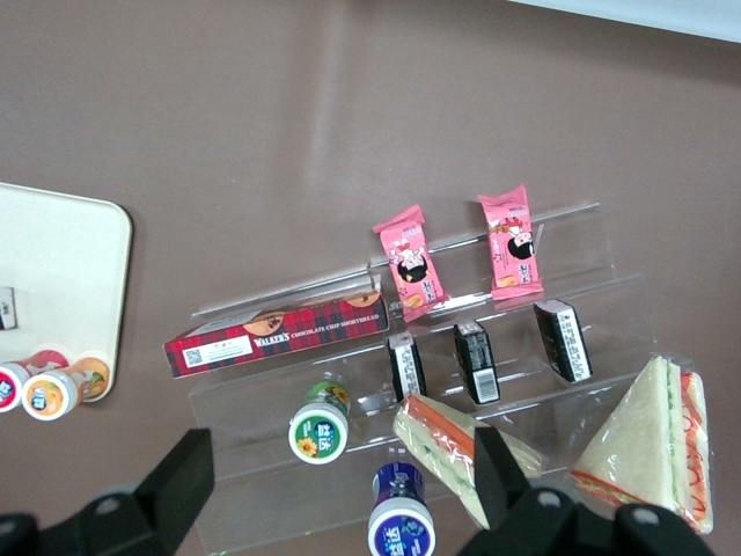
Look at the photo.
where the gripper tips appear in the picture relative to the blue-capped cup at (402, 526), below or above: Above.
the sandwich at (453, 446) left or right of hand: Right.
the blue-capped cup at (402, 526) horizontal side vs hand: Right.
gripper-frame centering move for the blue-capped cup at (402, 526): 3.0 cm right and 17.2 cm down.
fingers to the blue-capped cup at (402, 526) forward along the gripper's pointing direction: 18.4 cm.
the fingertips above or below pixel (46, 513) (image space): Above.
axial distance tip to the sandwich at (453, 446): 21.2 cm.
